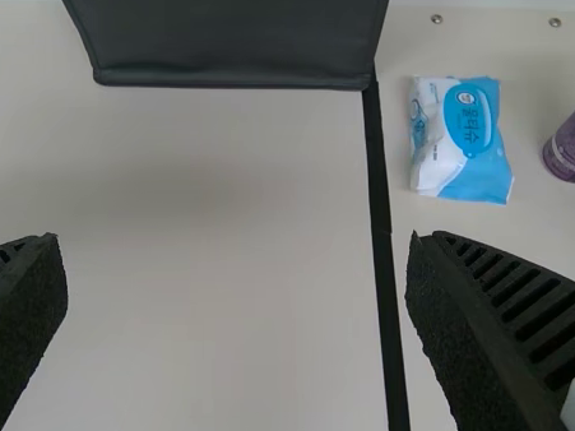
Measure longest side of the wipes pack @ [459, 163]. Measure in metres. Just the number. 0.118
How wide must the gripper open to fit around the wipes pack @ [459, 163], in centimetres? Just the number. 8.2
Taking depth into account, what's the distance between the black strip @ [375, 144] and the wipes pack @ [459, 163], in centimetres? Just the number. 9.5
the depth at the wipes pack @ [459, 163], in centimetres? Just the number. 44.8
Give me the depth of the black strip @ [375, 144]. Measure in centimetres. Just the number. 51.5
